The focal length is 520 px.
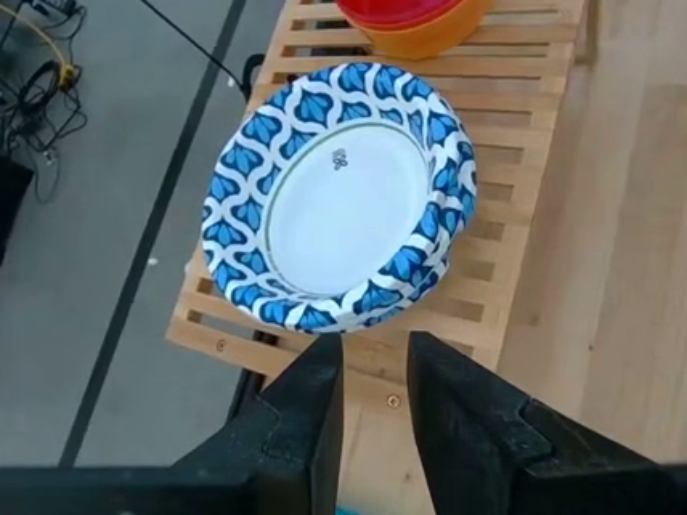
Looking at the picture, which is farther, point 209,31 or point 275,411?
point 209,31

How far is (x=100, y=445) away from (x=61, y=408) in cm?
23.5

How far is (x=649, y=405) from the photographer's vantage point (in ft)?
1.35

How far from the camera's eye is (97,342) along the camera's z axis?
5.856 ft

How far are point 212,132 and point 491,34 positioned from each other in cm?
160.2

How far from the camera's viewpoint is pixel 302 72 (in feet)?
1.46

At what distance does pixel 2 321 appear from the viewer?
2.02 m

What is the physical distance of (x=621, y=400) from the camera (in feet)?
1.38

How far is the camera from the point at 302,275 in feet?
1.21

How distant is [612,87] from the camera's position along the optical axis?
0.50 metres

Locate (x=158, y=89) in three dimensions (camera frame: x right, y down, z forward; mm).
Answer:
(-726, -658, 2023)

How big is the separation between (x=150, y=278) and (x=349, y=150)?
1539 millimetres

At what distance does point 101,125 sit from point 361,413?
2012 mm

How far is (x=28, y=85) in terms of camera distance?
2.29 meters

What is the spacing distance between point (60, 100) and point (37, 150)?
0.24 m

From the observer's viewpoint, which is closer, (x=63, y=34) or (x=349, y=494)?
(x=349, y=494)

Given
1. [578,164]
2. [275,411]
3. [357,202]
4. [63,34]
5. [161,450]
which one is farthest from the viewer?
[63,34]

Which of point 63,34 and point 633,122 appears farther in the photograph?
point 63,34

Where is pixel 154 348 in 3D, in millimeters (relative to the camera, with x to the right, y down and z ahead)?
(-614, 298, 1676)

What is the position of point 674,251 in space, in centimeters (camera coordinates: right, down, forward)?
(27.9, -0.5, 43.7)

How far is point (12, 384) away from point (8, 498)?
227.7cm

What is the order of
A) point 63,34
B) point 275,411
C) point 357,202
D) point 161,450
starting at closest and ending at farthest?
1. point 275,411
2. point 357,202
3. point 161,450
4. point 63,34

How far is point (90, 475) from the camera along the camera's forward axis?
0.03 meters
